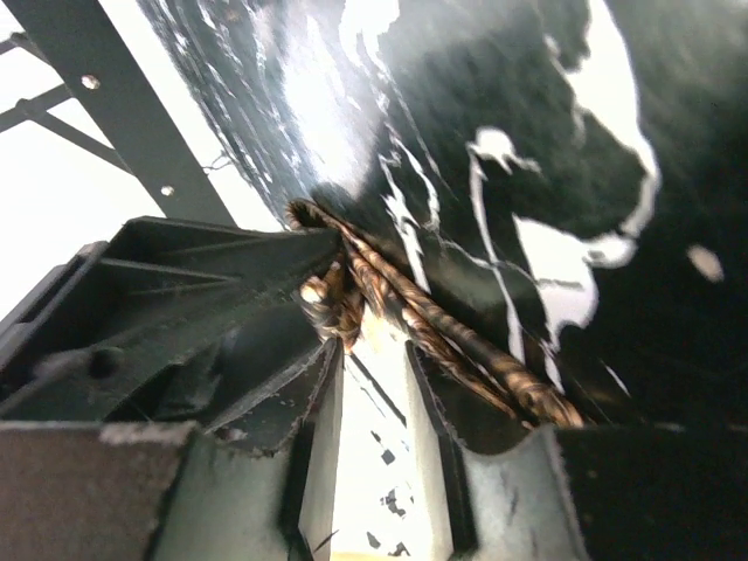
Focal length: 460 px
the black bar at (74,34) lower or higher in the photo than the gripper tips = higher
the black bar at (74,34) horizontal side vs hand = left
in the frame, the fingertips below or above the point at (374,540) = above
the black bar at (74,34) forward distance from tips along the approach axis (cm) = 24.2
